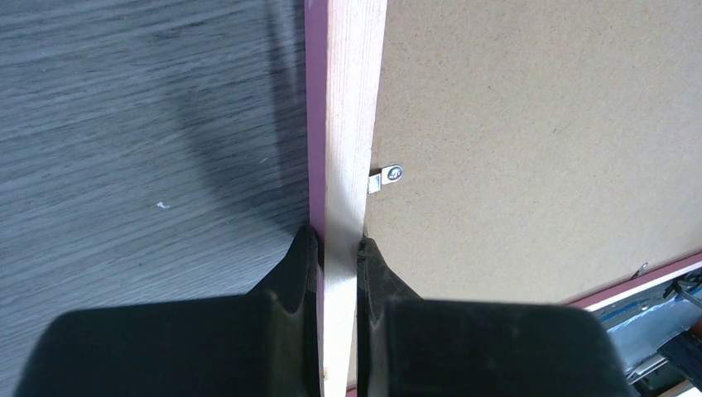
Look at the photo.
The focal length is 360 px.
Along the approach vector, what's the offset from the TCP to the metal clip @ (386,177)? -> About 0.7 in.
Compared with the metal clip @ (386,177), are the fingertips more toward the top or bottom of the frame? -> Bottom.
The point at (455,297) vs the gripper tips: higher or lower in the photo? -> Lower.
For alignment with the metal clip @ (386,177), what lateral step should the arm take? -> Right by 0.7 in.
